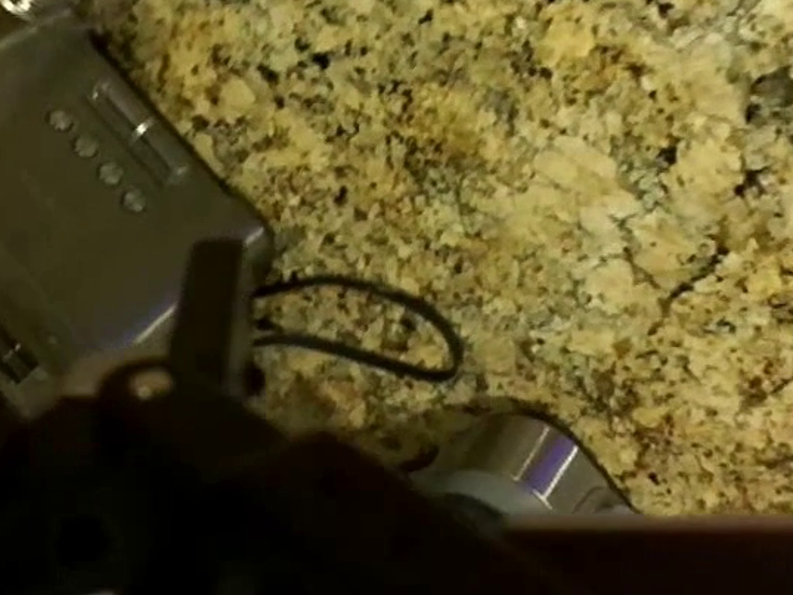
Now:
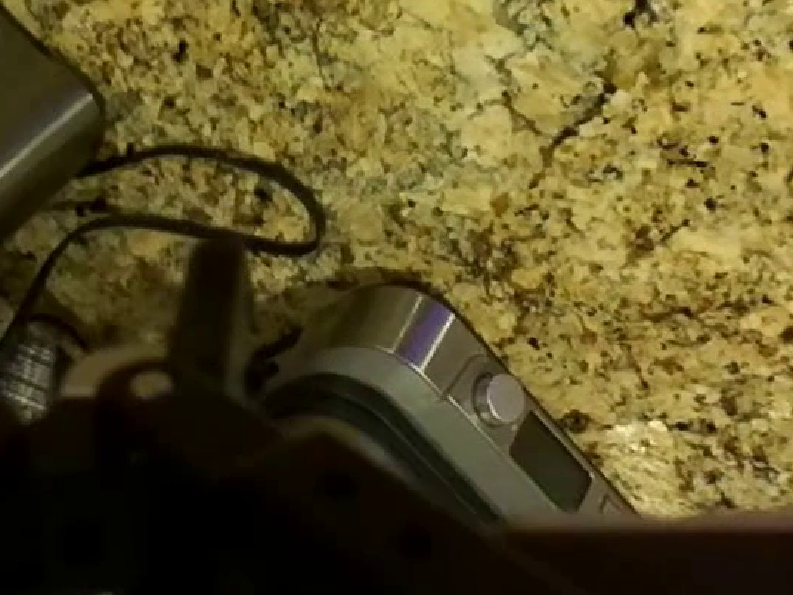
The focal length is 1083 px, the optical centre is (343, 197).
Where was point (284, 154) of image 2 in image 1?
[427, 289]
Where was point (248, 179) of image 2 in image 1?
[395, 309]
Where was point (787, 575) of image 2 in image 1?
on the gripper
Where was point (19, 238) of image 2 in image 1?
hidden
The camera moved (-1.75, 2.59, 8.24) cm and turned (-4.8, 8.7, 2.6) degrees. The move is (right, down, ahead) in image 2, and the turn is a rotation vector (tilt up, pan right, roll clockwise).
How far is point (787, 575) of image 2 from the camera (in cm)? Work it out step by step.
In image 1: it moves with the camera, so can't triangulate
Estimated depth ~ 9.0 cm
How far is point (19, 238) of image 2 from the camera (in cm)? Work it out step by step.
In image 1: hidden, so can't triangulate
Estimated depth ~ 76.6 cm
